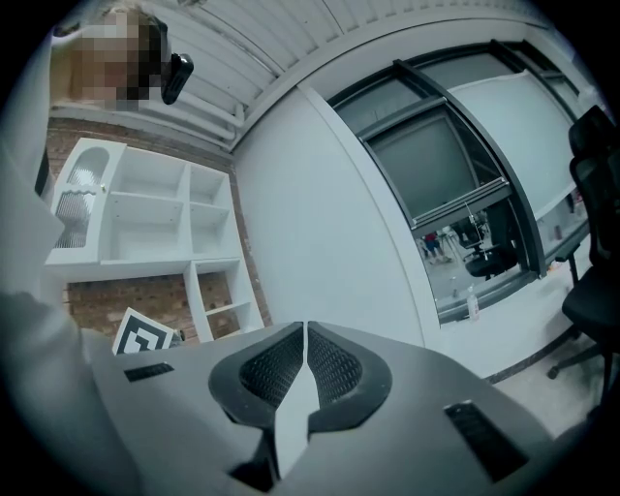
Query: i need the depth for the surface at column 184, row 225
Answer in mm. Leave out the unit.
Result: 590
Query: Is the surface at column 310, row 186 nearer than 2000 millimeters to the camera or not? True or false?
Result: true
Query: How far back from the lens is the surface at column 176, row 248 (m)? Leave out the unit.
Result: 0.647
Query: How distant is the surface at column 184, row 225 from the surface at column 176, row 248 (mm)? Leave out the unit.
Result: 174
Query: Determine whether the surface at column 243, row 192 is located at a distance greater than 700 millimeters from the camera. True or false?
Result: true
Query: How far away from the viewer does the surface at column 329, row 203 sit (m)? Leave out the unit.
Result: 0.821
